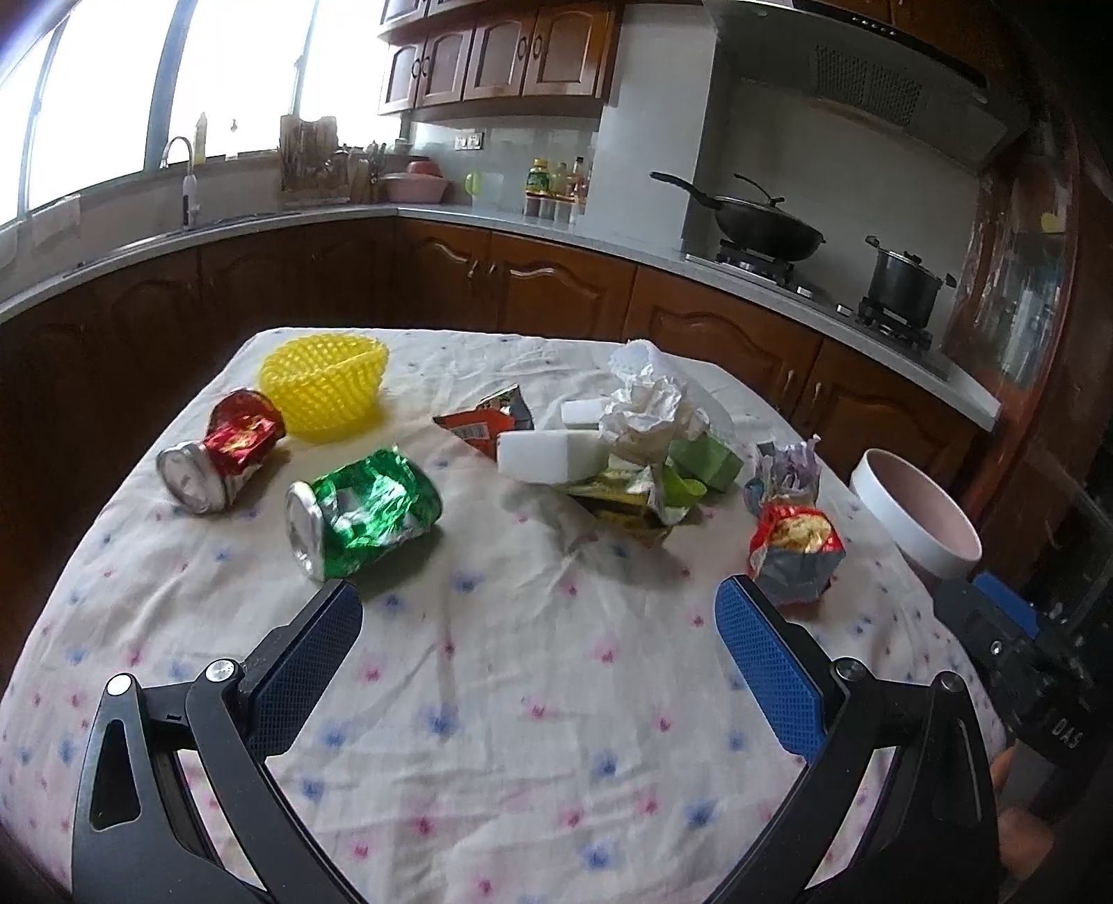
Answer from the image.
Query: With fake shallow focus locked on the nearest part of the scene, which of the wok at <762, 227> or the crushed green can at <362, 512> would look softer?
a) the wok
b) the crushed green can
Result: a
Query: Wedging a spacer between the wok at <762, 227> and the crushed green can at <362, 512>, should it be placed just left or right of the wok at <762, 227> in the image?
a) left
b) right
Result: a
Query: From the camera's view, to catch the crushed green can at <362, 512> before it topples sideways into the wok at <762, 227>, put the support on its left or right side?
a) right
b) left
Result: a
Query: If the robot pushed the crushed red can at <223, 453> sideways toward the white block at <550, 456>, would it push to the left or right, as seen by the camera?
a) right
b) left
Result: a
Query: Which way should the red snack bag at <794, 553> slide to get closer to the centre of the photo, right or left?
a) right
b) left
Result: b
